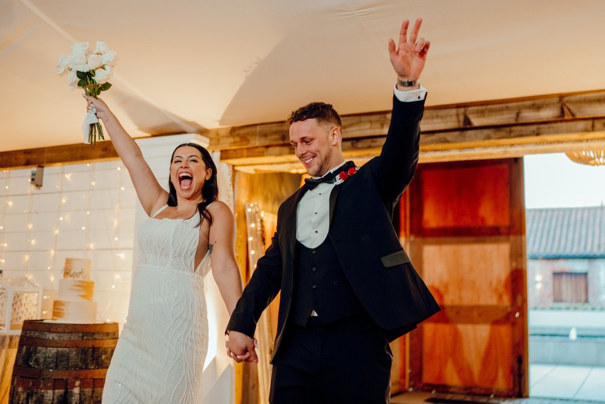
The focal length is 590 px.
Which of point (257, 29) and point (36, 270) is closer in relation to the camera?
point (257, 29)

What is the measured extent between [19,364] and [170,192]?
1.48 meters

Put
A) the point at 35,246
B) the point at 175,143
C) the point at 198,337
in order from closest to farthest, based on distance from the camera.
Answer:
1. the point at 198,337
2. the point at 175,143
3. the point at 35,246

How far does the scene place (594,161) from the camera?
200 inches

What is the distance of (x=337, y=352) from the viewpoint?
1856 mm

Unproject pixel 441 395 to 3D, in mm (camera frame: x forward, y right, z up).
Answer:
(6105, 1446, -2009)

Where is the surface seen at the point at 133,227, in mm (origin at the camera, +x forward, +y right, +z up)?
(5406, -1559, -234)

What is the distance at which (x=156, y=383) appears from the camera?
8.53 feet

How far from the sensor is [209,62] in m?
3.67

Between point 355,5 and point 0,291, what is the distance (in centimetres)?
352

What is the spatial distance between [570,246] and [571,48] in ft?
47.8

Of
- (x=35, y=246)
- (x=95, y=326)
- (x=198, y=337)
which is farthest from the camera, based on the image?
(x=35, y=246)

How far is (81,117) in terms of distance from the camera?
491 cm

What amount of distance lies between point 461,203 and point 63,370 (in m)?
4.48

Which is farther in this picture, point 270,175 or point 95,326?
point 270,175

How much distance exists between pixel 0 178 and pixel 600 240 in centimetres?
1504

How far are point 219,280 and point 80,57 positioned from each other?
126cm

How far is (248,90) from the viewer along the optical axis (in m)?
4.09

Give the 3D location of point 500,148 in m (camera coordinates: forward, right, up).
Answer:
(4.27, 1.44, 0.39)

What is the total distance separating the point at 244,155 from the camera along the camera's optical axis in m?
4.94

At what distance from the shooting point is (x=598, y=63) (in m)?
3.46

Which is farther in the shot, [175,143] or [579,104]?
[175,143]

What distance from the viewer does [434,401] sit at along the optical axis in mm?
5758
